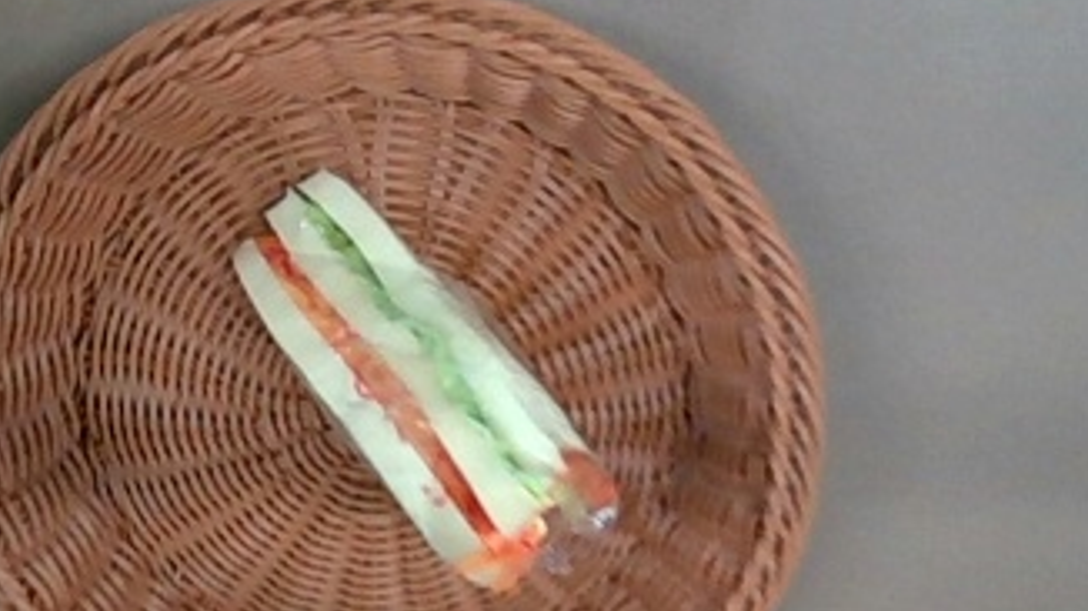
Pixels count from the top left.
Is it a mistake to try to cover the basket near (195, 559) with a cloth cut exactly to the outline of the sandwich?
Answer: yes
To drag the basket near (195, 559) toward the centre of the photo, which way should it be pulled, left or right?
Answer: right
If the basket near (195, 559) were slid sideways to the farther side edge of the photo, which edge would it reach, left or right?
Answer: right
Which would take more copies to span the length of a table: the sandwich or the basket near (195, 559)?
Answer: the sandwich
